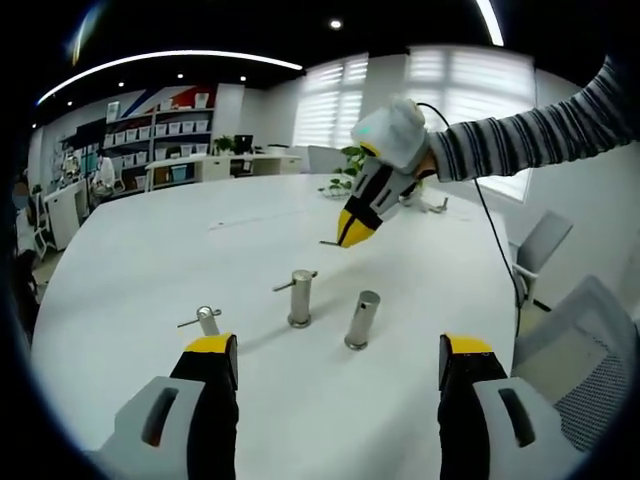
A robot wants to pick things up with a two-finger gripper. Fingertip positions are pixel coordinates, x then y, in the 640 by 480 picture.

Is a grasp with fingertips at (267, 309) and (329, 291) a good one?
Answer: Yes

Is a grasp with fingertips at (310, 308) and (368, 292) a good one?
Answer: No

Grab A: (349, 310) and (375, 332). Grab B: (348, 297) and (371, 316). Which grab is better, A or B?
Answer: A

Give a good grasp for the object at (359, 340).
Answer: [[342, 315], [383, 326]]

